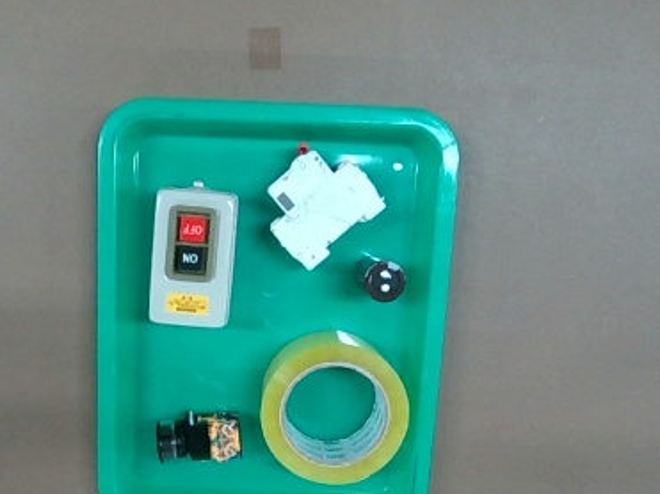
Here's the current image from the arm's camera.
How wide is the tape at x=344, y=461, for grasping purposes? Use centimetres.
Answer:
The tape at x=344, y=461 has a width of 11 cm.
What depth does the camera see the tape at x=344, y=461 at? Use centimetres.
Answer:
From where the picture was taken, the tape at x=344, y=461 is about 53 cm away.
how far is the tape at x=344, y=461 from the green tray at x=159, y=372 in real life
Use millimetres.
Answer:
From the green tray at x=159, y=372 to the tape at x=344, y=461 it is 163 mm.
